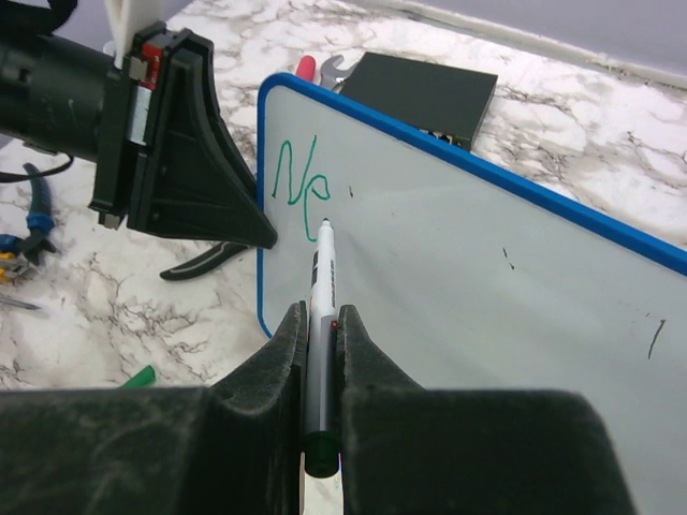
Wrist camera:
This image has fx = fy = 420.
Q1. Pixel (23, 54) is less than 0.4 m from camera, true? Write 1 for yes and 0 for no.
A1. 1

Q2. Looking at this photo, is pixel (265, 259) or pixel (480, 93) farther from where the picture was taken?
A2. pixel (480, 93)

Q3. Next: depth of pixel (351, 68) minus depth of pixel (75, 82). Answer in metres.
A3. about 0.319 m

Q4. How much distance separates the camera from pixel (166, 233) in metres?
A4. about 0.243 m

